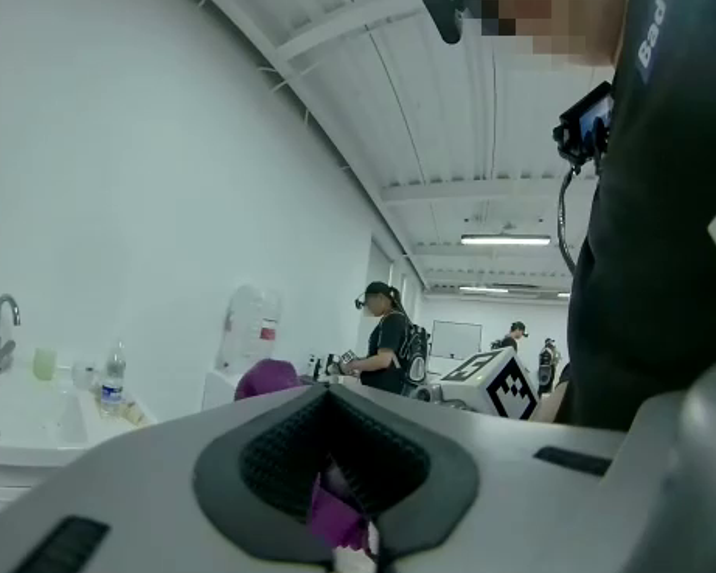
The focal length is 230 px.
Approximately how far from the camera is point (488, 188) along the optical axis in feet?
7.359

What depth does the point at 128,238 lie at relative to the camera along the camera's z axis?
0.658 meters

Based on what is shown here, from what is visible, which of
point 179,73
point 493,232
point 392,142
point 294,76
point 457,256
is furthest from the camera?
point 457,256

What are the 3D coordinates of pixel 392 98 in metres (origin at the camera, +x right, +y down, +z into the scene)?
(0.308, -1.452, 1.521)

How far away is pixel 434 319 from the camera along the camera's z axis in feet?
17.784

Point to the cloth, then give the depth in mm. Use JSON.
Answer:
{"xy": [266, 378], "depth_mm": 132}

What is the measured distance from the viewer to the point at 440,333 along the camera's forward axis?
5517 mm

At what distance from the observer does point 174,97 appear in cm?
70.4

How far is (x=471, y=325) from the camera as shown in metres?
5.246

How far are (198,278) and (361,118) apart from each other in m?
1.818

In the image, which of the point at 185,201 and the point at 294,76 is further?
the point at 294,76

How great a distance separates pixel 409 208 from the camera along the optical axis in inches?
123.19

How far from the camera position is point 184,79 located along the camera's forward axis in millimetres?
716

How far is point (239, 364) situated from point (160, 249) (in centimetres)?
66.0

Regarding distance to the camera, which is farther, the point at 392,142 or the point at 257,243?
the point at 392,142

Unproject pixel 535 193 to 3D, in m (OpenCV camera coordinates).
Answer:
(1.824, -0.909, 2.035)

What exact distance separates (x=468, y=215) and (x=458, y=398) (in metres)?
3.361

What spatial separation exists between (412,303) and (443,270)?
951mm
